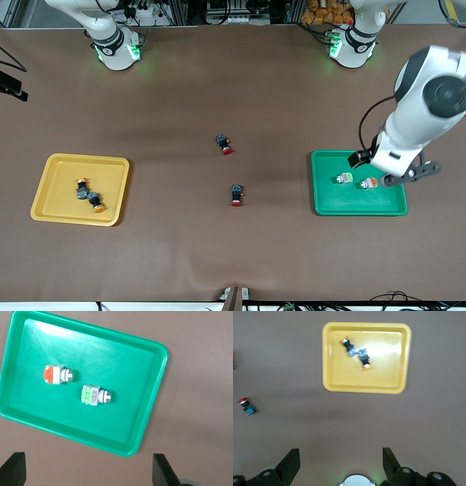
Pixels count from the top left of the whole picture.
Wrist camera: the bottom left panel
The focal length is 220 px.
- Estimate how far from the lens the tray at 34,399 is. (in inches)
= 19.3
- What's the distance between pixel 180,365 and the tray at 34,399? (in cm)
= 33.2
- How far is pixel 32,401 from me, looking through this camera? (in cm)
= 49.3
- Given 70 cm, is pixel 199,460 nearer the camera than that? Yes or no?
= Yes
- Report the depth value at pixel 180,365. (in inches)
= 17.9
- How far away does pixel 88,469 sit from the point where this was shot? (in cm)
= 52.2
